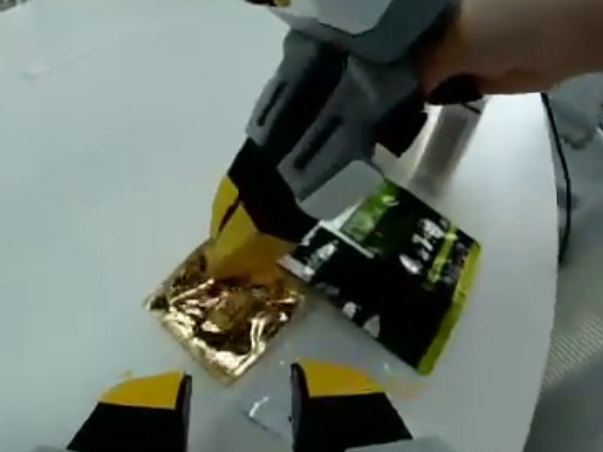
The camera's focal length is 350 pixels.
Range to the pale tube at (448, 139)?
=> 23.5 centimeters
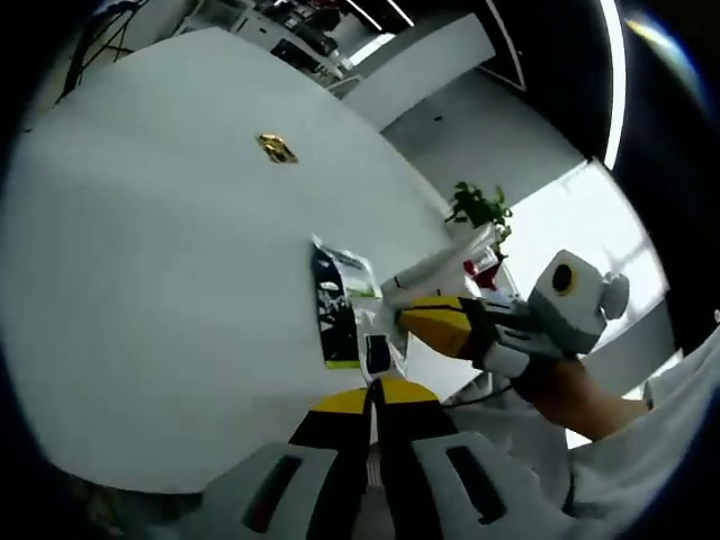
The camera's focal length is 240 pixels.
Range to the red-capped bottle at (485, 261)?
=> 33.1 centimeters
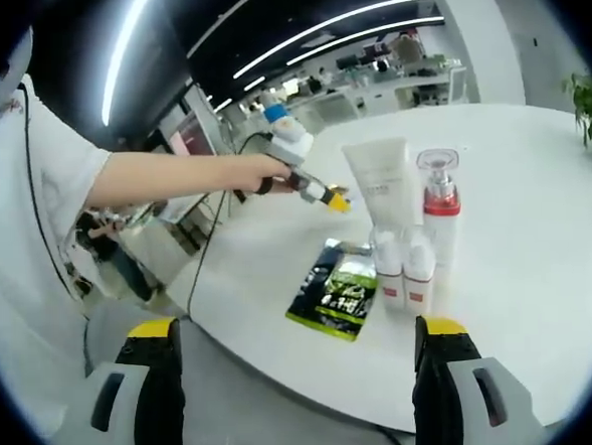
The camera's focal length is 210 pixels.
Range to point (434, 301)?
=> 20.7 centimeters
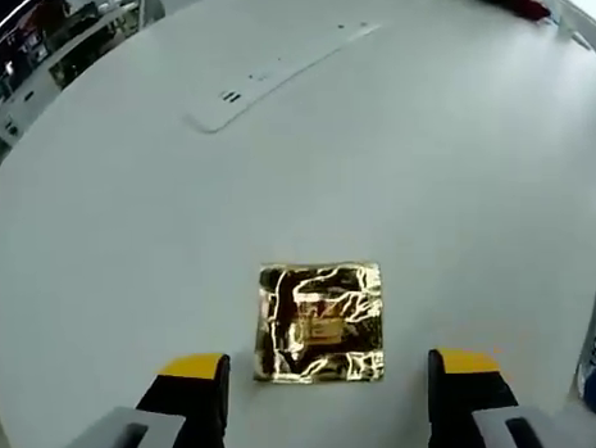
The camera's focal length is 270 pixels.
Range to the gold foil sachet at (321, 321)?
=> 13.0 centimeters
